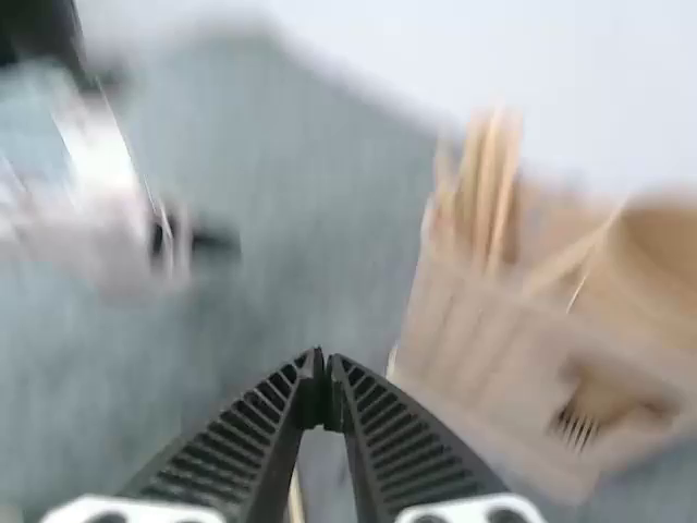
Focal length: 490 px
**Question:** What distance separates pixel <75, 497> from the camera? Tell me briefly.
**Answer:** It's about 267 mm away.

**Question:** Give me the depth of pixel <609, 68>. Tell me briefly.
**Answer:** Roughly 400 mm.

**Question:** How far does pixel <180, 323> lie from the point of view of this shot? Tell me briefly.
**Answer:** Depth: 335 mm.

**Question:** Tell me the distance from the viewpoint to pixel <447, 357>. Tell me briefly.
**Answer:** Approximately 300 mm.

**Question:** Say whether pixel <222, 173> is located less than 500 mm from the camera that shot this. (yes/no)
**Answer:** yes

